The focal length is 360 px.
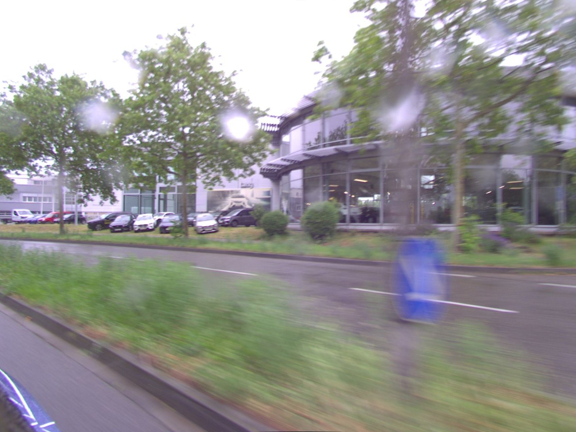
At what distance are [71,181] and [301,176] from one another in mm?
22192

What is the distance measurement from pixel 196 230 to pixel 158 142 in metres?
8.41

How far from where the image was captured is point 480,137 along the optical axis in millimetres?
13367

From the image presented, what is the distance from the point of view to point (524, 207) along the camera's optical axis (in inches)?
859

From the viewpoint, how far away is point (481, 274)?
30.0 feet

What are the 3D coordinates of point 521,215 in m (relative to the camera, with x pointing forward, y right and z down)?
(18.27, 12.20, -0.02)

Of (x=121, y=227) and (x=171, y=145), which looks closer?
(x=171, y=145)

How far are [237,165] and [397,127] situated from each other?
1915 cm

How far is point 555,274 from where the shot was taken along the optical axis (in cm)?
888

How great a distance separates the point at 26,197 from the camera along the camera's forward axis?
250 feet

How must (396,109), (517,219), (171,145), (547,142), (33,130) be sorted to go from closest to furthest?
(396,109), (547,142), (517,219), (171,145), (33,130)

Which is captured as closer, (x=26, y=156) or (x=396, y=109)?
(x=396, y=109)

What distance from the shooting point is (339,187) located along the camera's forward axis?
33.0 meters

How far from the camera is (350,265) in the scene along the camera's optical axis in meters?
11.1

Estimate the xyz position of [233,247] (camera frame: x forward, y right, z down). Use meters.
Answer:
(16.76, -2.50, 1.40)

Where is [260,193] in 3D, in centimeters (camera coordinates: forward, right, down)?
(3982, -297, -237)

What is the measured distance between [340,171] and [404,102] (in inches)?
983

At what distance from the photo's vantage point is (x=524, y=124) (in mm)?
12105

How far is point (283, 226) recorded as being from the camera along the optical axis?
2236 cm

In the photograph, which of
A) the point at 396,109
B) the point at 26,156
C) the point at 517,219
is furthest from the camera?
the point at 26,156

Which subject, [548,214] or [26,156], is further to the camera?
[26,156]

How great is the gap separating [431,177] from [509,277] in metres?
23.1

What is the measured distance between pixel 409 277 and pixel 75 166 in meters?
28.0
